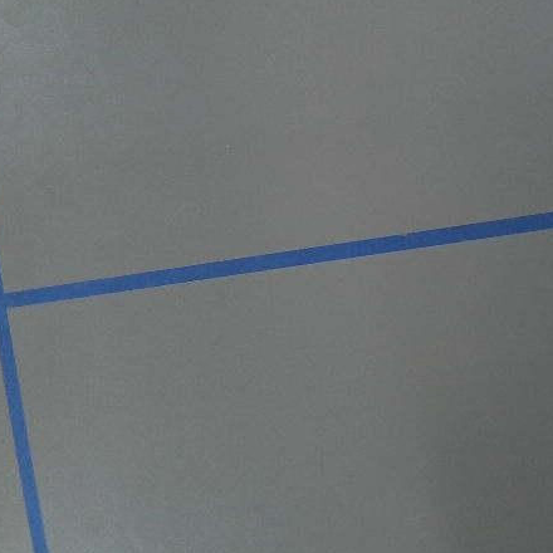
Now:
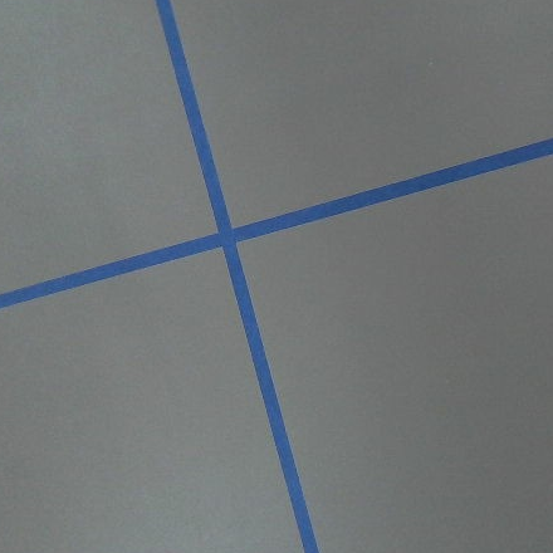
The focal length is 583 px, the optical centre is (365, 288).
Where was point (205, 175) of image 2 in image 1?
out of view
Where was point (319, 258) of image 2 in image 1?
[91, 336]
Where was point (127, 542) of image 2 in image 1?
out of view
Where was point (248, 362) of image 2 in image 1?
[8, 436]
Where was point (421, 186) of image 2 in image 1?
[204, 275]
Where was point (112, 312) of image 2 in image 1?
out of view
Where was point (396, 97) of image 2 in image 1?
[187, 177]
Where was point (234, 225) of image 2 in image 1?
[6, 290]
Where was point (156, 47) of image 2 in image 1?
out of view
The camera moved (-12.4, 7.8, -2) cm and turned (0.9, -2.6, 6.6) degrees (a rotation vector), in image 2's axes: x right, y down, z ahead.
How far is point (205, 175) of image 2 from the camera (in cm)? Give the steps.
Match in image 1: out of view, so can't triangulate
Depth by eye ≈ 41.3 cm
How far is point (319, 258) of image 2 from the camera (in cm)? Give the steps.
Match in image 1: (91, 336)
Lens distortion: small
With the camera's turn undone = (91, 336) rotated by (-0.9, 2.6, -6.6) degrees = (130, 373)
Parallax in x = 130 - 319 = -189 px
Pixels from centre = 130 - 365 = -235 px
Depth = (focal length · move right - pixels from centre · move ahead) / parallax = (583 · (-12.4) - (-235) · (-2)) / (-189) = (-7229.2 - 470) / (-189) = -7699.2 / (-189) = 40.7 cm
